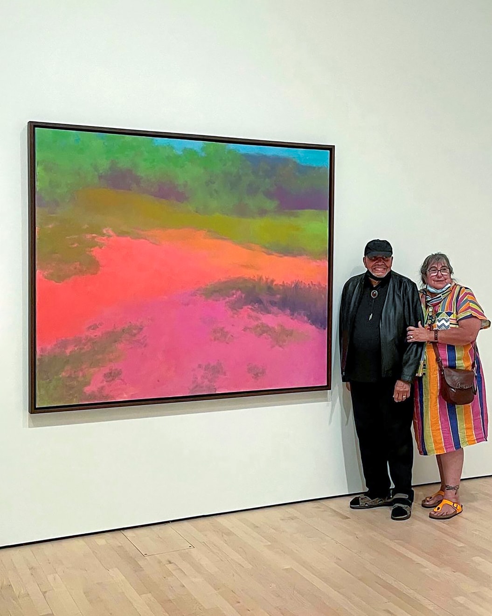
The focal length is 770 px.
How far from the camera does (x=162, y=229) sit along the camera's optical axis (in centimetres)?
367

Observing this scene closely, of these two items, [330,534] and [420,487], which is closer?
[330,534]

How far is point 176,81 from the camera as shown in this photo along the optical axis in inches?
145

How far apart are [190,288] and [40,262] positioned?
2.40 feet

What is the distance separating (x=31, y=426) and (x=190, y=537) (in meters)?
0.90

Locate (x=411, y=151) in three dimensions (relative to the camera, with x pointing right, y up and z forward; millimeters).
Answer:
(933, 882, 4316)

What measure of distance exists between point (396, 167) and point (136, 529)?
2379 millimetres

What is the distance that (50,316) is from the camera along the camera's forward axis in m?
3.45

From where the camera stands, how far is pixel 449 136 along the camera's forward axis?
4.42 m

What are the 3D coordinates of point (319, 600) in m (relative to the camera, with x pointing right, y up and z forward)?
(0.28, -1.11, 2.90)

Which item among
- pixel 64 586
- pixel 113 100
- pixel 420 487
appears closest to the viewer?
pixel 64 586

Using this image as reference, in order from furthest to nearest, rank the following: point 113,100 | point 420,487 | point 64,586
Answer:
point 420,487 → point 113,100 → point 64,586

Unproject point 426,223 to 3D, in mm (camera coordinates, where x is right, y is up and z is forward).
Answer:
(1032, 485, 4387)

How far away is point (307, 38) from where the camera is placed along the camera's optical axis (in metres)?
3.98

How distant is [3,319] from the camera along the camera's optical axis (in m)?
3.42

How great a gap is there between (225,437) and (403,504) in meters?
0.97

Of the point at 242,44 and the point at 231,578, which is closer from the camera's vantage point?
the point at 231,578

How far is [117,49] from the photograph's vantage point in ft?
11.7

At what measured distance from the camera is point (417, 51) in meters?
4.28

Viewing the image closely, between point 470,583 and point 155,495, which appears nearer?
point 470,583

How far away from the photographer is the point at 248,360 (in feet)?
12.8

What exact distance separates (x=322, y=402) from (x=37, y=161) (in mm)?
1934

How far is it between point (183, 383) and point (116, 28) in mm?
1707
